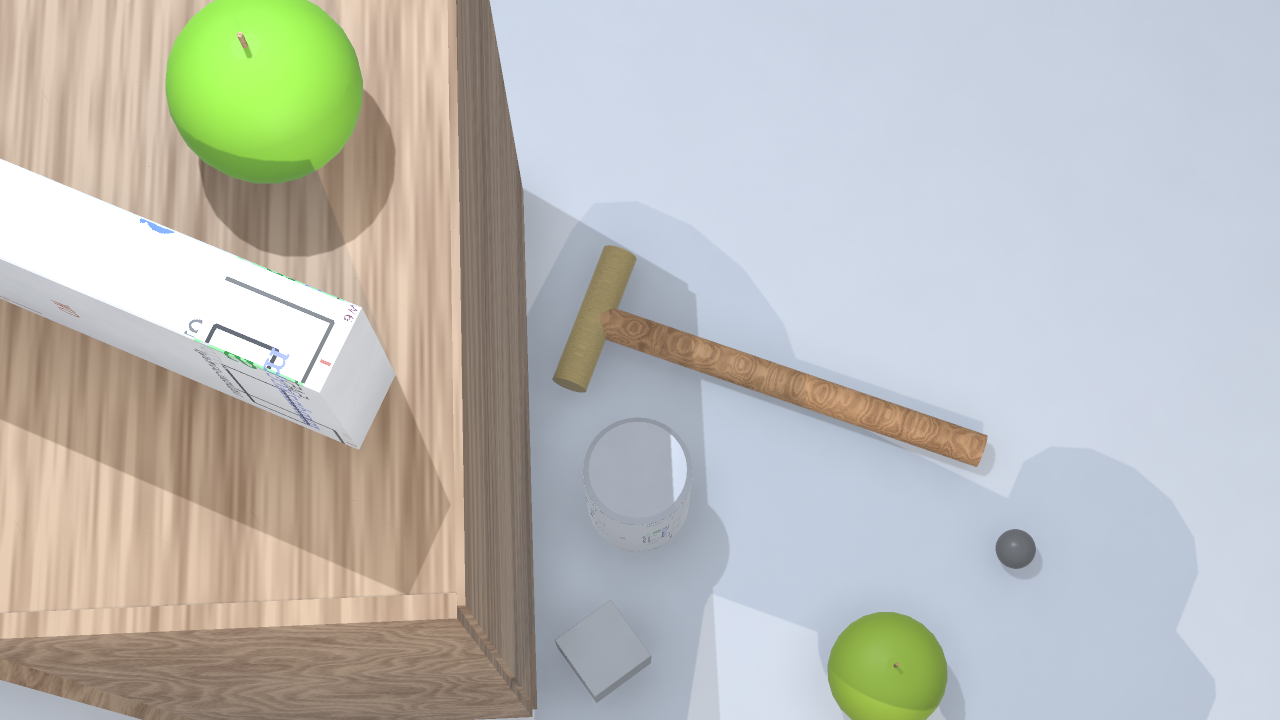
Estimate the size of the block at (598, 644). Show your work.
Actual size ≈ 5.1 cm
Edges: (581, 620), (625, 681)
Apparent size = √((625 - 581)² + (681 - 620)²) = 75 px
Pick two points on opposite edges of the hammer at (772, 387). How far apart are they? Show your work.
Actual size ≈ 31.3 cm
Edges: (578, 312), (976, 466)
Apparent size = √((976 - 578)² + (466 - 312)²) = 427 px
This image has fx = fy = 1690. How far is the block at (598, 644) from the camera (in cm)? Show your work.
Depth = focal length × actual size / apparent size = 1690 × 5.1 / 75 = 114.9 cm
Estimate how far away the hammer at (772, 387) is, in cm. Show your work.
Depth = focal length × actual size / apparent size = 1690 × 31.3 / 427 = 123.9 cm
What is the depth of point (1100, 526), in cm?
123.2
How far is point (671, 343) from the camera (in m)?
1.245
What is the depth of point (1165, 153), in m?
1.315
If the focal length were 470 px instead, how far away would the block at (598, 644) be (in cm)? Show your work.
Depth = focal length × actual size / apparent size = 470 × 5.1 / 75 = 32.0 cm
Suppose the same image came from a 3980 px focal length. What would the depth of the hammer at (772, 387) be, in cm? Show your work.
Depth = focal length × actual size / apparent size = 3980 × 31.3 / 427 = 291.7 cm
